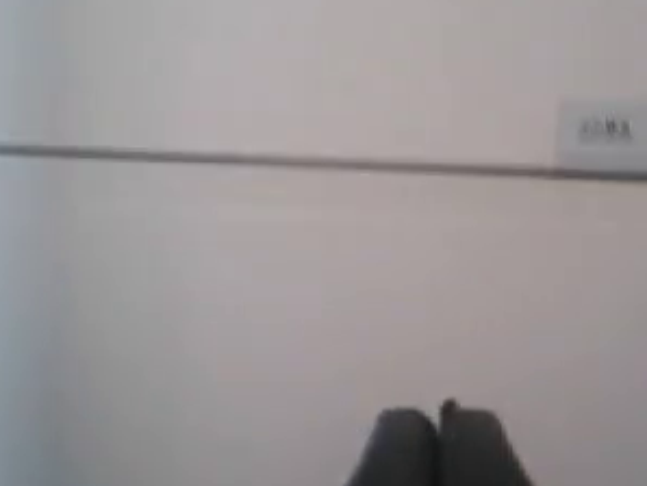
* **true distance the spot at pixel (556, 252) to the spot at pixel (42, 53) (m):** 0.521
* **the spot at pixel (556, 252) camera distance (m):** 0.968
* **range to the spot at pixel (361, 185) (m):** 0.993
